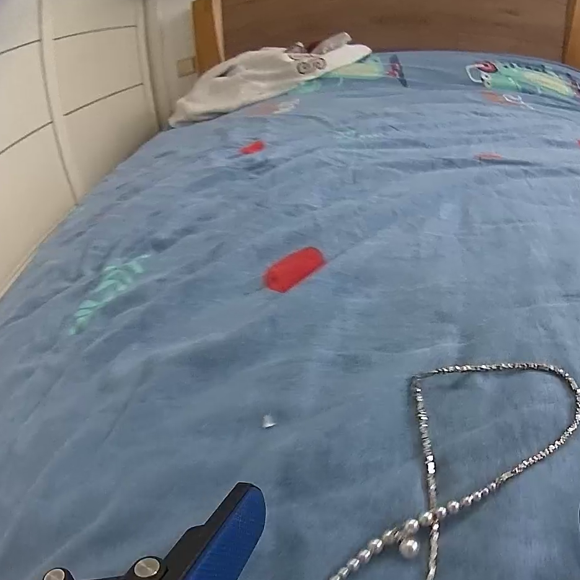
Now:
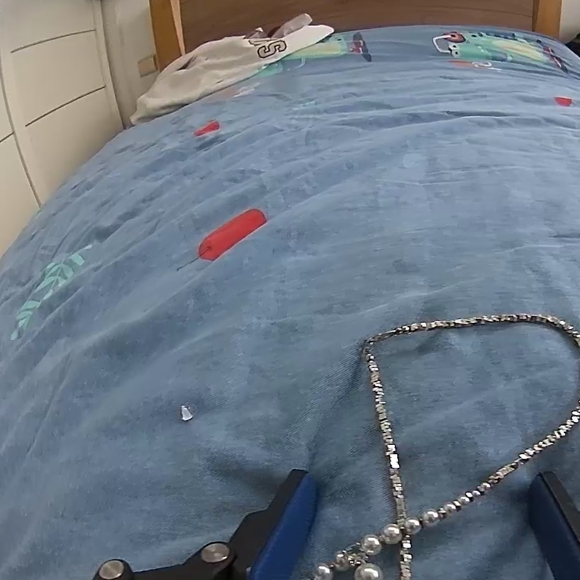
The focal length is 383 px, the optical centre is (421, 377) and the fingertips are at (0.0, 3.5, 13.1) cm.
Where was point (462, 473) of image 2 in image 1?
[478, 477]
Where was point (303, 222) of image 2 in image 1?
[357, 267]
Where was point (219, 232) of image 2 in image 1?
[281, 264]
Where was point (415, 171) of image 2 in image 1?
[450, 223]
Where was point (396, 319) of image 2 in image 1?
[437, 362]
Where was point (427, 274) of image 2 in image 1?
[460, 324]
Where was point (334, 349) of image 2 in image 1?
[388, 379]
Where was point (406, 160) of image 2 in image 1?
[443, 210]
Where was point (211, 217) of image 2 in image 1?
[272, 249]
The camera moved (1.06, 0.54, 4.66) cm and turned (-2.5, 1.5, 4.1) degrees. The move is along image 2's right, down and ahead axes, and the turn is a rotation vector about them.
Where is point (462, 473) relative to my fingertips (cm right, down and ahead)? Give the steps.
Same point in image 1: (478, 477)
Lens distortion: too large to triangulate
Estimated depth ≈ 10.9 cm
Right of the camera = (x - centre x) * depth / focal length = (462 - 421) * 10.9 / 383 = 1.2 cm
Down from the camera = (y - centre y) * depth / focal length = (473 - 377) * 10.9 / 383 = 2.7 cm
Offset = (right, down, depth) - fingertips = (1.2, 2.7, 10.9) - (0.0, 3.5, 13.1) = (1.2, -0.8, -2.2) cm
Between the fingers? maybe
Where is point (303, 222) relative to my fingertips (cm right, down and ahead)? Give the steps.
Same point in image 1: (357, 267)
Lens distortion: too large to triangulate
Estimated depth ≈ 19.2 cm
Right of the camera ≈ -6.5 cm
Down from the camera ≈ -8.6 cm
Offset = (right, down, depth) - fingertips = (-6.5, -8.6, 19.2) - (0.0, 3.5, 13.1) = (-6.5, -12.1, 6.1) cm
Between the fingers? no
